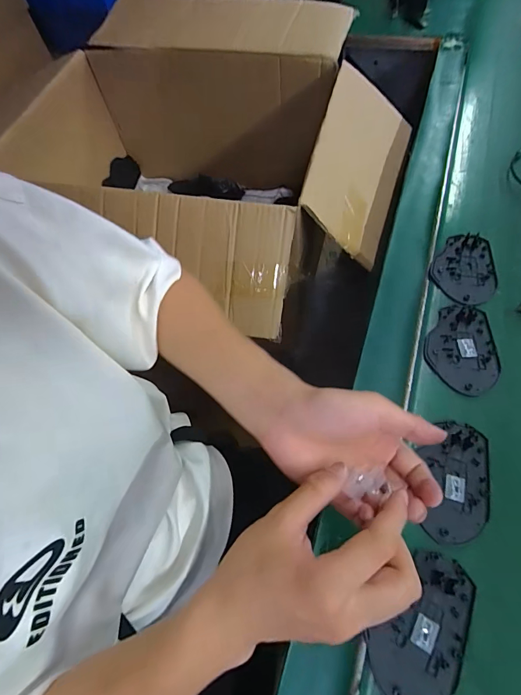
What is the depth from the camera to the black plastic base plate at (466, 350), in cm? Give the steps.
Opposite edges: (462, 305), (462, 395)
True span across the view: about 10.1 cm
Span in the image = 395 - 305 = 90 px
Focal length: about 360 px
Distance from the camera = focal length * true span / span in the image = 360 * 10.1 / 90 = 40.4 cm
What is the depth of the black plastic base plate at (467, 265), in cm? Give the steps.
Opposite edges: (468, 233), (468, 305)
True span across the view: about 9.2 cm
Span in the image = 305 - 233 = 72 px
Distance from the camera = focal length * true span / span in the image = 360 * 9.2 / 72 = 46.0 cm
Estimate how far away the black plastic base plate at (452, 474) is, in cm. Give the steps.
Opposite edges: (451, 421), (457, 545)
True span across the view: about 11.6 cm
Span in the image = sqrt((457 - 451)^2 + (545 - 421)^2) = 124 px
Distance from the camera = focal length * true span / span in the image = 360 * 11.6 / 124 = 33.7 cm
